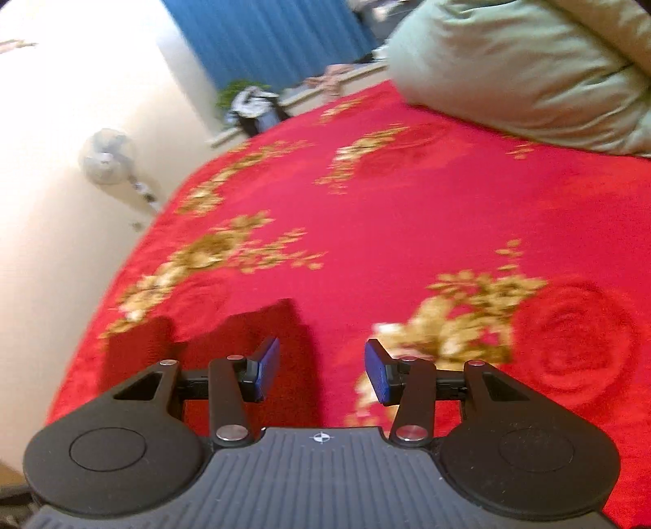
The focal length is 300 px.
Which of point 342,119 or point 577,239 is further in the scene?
point 342,119

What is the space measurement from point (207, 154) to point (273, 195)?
1.556 meters

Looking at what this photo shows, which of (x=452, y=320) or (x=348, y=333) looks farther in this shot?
(x=348, y=333)

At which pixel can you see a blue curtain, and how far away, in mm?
(268, 36), 1908 mm

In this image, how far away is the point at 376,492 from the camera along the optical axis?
4.1cm

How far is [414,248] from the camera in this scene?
15.08 inches

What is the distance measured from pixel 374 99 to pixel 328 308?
1.043 m

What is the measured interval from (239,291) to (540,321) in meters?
0.424

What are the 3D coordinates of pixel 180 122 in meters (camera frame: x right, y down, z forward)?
(-0.987, -1.046, 1.767)

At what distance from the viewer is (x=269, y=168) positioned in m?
0.911

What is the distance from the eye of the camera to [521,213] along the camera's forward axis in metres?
0.343

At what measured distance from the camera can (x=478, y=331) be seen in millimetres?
261

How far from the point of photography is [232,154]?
1.382 meters

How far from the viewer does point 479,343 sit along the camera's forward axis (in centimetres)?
25.2

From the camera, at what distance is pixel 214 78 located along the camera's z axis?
2.123m

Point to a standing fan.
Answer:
(108, 156)

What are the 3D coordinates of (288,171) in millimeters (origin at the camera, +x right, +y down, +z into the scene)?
(-95, -281, 815)

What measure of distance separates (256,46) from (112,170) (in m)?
1.501

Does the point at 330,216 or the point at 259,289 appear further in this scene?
the point at 330,216
